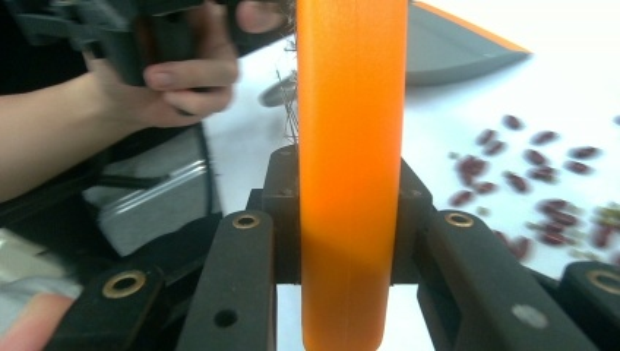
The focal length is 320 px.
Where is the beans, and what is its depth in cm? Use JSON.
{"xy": [521, 182], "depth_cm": 22.9}
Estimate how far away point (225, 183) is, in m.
0.310
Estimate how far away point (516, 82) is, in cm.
28.9
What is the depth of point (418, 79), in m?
0.308
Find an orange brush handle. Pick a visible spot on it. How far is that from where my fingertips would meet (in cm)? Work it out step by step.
Where the fingertips would meet: at (334, 193), depth ≈ 11.2 cm
Orange brush handle: at (351, 168), depth ≈ 6.2 cm
Forward = object depth - fingertip depth = 6.2 - 11.2 = -5.0 cm
Right of the fingertips ≈ -0.1 cm
Down from the fingertips ≈ -0.8 cm
Total distance = √(forward² + right² + down²) = √((-5.0)² + (-0.1)² + (-0.8)²) = 5.1 cm
